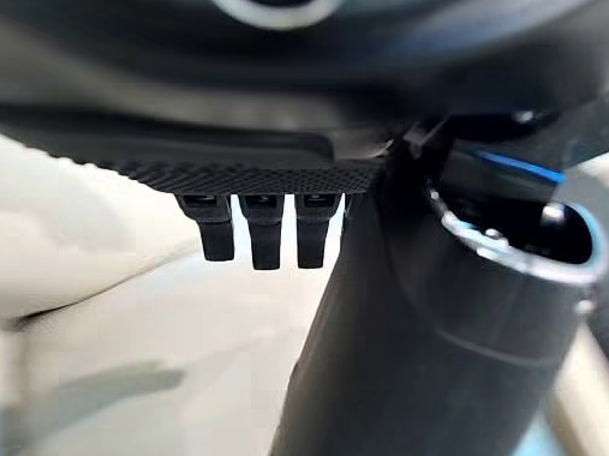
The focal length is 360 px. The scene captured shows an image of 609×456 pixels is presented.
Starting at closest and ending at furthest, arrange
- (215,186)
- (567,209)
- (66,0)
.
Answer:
(66,0)
(567,209)
(215,186)

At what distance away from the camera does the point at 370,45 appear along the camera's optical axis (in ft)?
0.156

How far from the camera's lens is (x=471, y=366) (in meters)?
0.063

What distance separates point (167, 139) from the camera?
6.2cm

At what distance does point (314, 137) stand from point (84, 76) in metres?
0.035

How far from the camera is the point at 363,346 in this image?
0.235 ft

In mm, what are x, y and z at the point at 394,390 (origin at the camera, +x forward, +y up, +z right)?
(70, -31, 17)

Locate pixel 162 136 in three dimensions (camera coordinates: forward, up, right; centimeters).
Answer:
(6.1, 1.5, -2.4)

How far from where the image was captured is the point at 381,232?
0.067 metres

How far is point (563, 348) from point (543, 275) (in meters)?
0.020

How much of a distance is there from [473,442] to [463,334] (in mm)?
25

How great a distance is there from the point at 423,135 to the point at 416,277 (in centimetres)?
2.4

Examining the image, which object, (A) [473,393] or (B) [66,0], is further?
(A) [473,393]

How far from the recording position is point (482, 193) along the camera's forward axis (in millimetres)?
61

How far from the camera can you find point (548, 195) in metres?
0.060

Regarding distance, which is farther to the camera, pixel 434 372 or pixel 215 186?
pixel 215 186

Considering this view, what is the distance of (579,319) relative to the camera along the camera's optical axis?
0.061 meters

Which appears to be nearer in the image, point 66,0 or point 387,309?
point 66,0

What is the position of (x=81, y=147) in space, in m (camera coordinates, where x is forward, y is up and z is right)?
(0.064, 0.014, -0.039)

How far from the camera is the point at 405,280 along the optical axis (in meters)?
0.064

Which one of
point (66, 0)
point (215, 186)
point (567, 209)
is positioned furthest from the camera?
point (215, 186)
